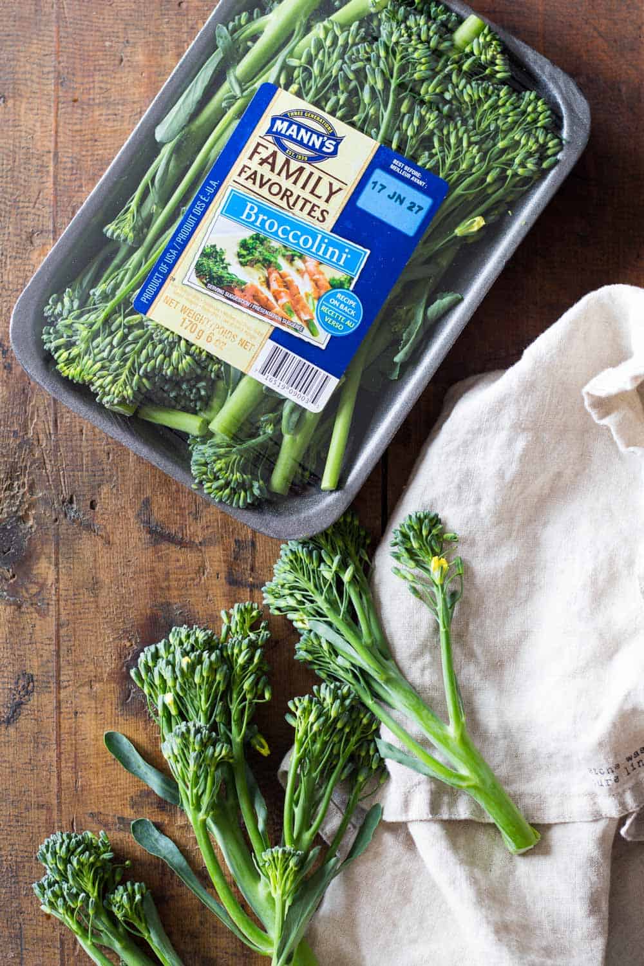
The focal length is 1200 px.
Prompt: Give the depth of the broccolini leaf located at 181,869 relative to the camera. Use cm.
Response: 51.6 cm

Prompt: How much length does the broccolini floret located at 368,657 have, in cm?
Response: 15.6 cm

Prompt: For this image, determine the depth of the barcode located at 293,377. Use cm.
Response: 47.9 cm

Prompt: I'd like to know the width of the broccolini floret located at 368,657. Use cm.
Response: 6.8 cm

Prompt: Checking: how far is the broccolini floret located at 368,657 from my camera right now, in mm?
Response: 501 mm

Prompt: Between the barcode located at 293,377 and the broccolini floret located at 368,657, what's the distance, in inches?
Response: 4.7 in

